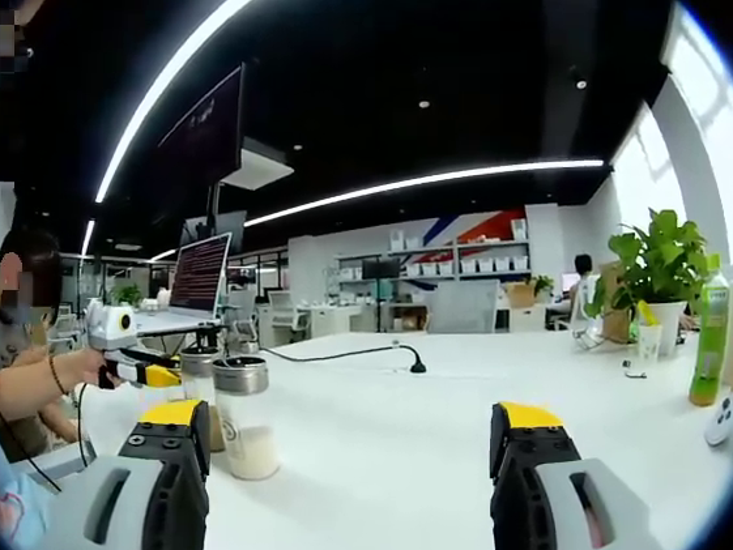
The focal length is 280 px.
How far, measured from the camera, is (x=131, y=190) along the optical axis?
114.20 inches

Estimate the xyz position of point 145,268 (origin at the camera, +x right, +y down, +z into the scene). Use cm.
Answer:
(-468.4, -17.0, 449.0)

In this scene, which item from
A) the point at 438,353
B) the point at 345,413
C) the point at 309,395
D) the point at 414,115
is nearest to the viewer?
the point at 345,413

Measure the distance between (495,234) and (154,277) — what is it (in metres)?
7.060

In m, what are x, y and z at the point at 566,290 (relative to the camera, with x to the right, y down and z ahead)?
(2.322, 0.166, 2.577)

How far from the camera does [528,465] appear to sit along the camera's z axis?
5.6 centimetres

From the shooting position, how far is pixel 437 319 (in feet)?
5.669

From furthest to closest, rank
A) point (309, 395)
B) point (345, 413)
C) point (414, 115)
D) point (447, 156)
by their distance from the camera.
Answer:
point (447, 156) → point (414, 115) → point (309, 395) → point (345, 413)

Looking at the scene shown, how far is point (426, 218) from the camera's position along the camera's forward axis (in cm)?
565.8

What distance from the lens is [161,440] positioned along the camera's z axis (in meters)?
0.060

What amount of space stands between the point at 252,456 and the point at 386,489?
5.10 inches

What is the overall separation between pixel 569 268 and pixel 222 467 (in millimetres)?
5520

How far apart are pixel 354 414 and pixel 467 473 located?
212 mm

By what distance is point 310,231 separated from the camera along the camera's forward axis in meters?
6.148

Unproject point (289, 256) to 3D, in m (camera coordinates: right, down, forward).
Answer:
(-1.701, -0.410, 5.928)

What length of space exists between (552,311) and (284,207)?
14.219 feet

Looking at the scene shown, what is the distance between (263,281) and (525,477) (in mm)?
6213

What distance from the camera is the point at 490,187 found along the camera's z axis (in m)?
4.470

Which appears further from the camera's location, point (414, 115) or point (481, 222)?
point (481, 222)

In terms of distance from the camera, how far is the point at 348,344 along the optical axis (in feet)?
3.385

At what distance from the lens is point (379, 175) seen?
4.014m

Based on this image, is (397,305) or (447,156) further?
(397,305)

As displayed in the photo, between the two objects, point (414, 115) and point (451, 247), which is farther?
point (451, 247)
